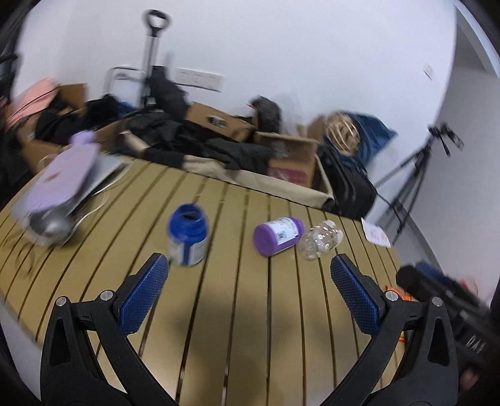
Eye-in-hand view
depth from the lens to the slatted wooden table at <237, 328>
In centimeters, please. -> roughly 23.4 centimeters
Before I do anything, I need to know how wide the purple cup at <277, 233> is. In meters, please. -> roughly 0.059 meters
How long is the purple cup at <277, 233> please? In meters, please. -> roughly 0.104 meters
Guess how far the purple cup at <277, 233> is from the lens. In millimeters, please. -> roughly 329 millimeters
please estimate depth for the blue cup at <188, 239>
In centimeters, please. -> roughly 25.1 centimeters
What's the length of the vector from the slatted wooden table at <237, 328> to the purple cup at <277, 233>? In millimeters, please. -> roughly 173 millimeters
